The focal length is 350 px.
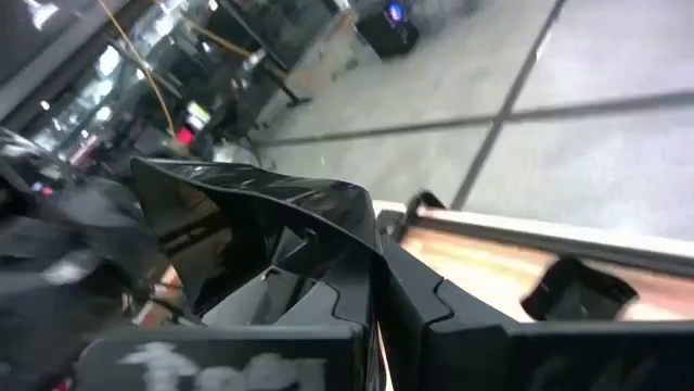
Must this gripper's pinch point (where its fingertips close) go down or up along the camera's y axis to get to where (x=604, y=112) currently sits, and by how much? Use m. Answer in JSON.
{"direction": "up", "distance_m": 0.379}

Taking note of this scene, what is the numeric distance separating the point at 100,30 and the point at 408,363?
4762 mm

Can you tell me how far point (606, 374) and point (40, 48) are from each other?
4676 mm

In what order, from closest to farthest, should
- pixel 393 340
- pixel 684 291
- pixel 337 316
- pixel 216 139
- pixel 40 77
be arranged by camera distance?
pixel 337 316 → pixel 393 340 → pixel 684 291 → pixel 40 77 → pixel 216 139

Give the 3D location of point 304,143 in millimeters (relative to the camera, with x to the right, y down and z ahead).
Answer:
(-456, -555, 3987)

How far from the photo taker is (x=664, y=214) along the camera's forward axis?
1157 millimetres

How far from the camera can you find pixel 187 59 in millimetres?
4251

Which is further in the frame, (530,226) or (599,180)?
(599,180)

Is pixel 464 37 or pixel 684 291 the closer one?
pixel 684 291

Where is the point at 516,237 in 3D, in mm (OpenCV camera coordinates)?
(244, 62, 497)

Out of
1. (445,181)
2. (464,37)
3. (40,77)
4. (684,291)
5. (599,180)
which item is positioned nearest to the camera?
(684,291)

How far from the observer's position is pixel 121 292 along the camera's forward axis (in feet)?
0.66

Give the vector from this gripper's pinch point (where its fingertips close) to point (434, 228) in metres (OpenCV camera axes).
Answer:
(0.147, 0.044, 0.510)

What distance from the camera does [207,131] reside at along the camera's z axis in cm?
435.1

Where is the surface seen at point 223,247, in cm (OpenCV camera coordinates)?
(-5.1, 2.3, 15.0)

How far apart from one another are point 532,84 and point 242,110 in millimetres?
3729

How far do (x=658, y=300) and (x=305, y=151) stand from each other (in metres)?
3.57

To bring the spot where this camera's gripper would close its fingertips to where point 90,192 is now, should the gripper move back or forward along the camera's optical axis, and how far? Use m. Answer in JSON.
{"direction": "forward", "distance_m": 0.082}

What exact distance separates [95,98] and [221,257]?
4579mm

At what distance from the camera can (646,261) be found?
14.74 inches

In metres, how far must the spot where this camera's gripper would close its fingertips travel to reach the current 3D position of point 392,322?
0.03

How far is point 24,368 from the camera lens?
150 millimetres

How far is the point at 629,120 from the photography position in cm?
145.4

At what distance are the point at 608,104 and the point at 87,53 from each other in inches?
177.45

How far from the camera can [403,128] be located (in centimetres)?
269.7

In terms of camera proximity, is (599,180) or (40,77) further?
(40,77)

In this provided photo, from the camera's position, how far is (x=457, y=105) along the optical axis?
2.40m
